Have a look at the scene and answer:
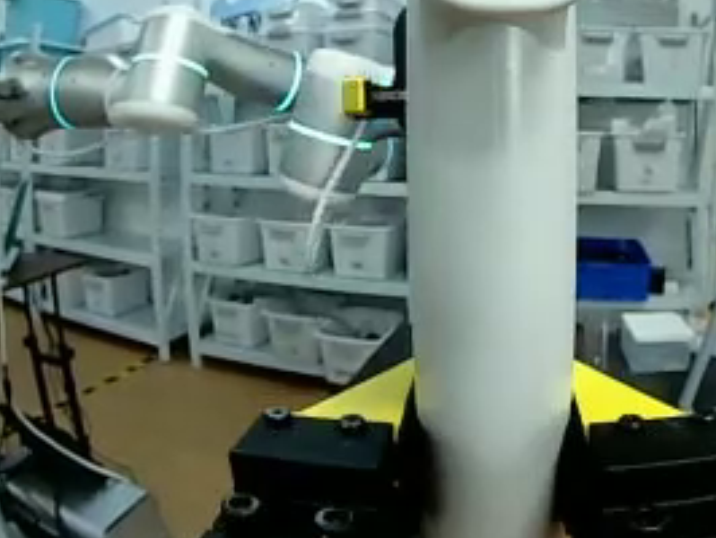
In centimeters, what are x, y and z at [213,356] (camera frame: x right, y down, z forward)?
(-78.2, 48.2, 297.4)

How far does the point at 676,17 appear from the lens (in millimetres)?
2169

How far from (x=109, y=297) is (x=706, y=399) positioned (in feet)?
10.054

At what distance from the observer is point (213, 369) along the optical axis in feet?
9.231

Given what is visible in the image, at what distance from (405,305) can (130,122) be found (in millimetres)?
2051

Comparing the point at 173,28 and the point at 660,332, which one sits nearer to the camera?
the point at 173,28

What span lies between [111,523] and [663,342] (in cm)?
115.1

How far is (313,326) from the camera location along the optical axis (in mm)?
2528

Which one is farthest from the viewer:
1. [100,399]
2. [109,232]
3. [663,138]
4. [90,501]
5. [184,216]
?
[109,232]

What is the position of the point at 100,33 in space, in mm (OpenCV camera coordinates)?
(-1547, -1228, 2831)

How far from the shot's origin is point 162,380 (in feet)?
8.742

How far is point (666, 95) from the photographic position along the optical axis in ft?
5.971

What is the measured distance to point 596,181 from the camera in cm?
207.7

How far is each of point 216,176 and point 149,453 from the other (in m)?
1.286

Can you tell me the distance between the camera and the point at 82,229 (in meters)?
3.205

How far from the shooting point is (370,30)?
219.7 cm

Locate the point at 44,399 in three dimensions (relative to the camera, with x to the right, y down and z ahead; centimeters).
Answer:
(-111.8, 49.6, 174.8)

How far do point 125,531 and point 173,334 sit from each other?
1.969 metres

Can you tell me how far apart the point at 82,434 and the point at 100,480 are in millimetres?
652

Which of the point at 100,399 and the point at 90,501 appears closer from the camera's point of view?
the point at 90,501

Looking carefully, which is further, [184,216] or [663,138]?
[184,216]

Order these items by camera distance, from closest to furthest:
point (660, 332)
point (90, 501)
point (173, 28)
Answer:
point (173, 28) → point (660, 332) → point (90, 501)

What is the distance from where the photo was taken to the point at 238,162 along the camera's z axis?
8.541 ft
